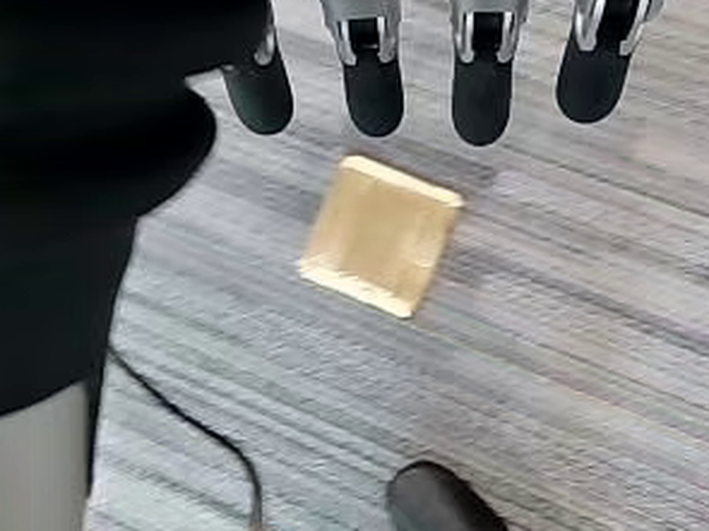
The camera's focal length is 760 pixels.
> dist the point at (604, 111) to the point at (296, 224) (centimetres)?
46.4 centimetres
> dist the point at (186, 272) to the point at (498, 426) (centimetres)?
28.7 centimetres
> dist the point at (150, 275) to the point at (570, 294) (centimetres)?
34.8 centimetres
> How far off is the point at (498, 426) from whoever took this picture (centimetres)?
57.5 centimetres
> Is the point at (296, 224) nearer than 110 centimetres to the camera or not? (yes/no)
yes
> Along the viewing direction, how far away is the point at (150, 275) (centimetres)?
65.3 centimetres
